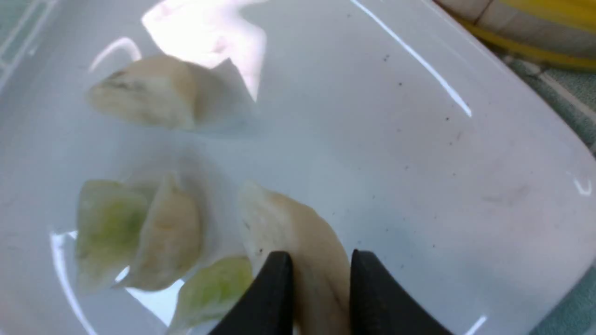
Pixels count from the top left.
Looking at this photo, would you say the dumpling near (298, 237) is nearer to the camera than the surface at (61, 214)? Yes.
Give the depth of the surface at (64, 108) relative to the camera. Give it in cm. It's roughly 22.4cm from the lens.
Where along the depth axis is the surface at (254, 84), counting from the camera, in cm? 20.1cm from the camera.
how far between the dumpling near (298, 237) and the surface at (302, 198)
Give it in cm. Estimated: 8.3cm.
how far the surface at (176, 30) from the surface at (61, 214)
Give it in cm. 11.8cm or so.
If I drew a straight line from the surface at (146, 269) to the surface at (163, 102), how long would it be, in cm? Somewhere around 7.8cm.
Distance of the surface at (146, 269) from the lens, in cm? Roughly 19.7cm.
